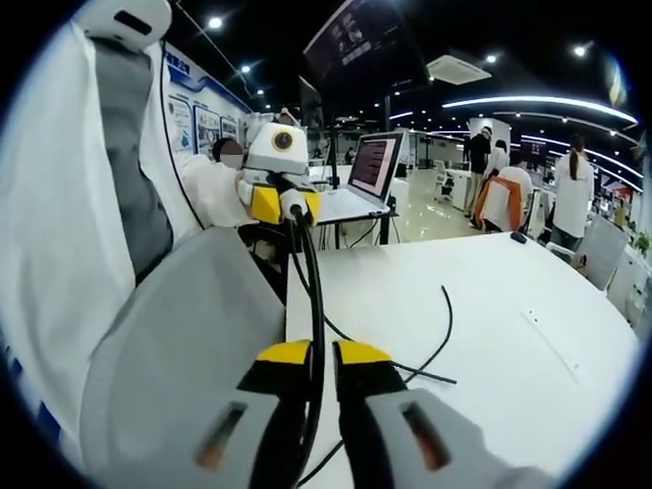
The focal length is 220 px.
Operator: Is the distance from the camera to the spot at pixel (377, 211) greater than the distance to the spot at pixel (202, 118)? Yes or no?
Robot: No.
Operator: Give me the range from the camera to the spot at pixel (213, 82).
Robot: 215.7 cm.
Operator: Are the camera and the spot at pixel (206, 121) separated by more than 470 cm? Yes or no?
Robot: No.
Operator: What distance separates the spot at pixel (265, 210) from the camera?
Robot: 18.9 cm.
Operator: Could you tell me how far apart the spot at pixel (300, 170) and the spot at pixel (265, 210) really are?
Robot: 8.9 cm.
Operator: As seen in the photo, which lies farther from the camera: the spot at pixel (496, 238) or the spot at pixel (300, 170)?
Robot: The spot at pixel (496, 238).
